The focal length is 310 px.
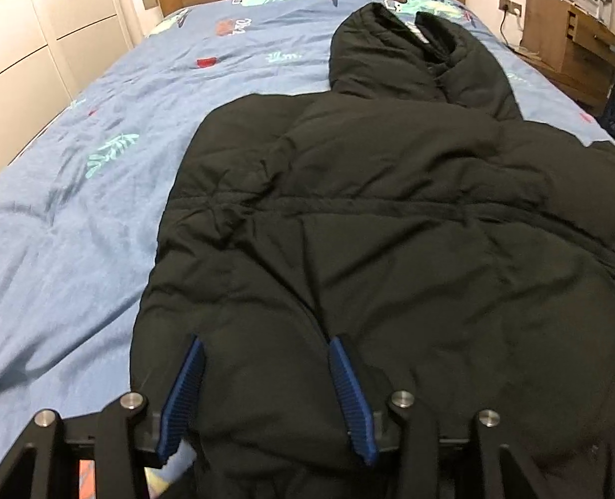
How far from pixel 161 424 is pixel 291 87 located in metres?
0.434

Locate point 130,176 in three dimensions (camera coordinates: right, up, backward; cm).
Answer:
(-18.2, 7.8, -27.5)

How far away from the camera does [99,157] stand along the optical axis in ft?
1.031

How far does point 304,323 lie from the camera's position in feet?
0.421

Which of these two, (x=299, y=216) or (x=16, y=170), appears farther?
(x=16, y=170)

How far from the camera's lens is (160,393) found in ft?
0.231

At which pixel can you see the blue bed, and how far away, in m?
(21,235), 0.217 m

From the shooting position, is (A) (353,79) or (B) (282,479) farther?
(A) (353,79)

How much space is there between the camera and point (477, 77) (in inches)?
11.29

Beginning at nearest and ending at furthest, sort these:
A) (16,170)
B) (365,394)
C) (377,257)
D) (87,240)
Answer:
(365,394), (377,257), (87,240), (16,170)

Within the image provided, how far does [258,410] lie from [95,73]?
5.007ft

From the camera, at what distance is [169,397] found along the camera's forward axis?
2.74 inches

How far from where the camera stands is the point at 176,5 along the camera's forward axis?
1.066m

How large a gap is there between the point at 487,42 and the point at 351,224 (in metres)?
1.107

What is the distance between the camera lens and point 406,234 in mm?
139

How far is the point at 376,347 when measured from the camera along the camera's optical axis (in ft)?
0.389

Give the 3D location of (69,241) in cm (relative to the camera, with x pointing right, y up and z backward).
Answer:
(-22.0, 1.0, -22.4)

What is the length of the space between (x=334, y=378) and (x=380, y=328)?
31mm

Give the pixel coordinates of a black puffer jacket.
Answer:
(371, 235)
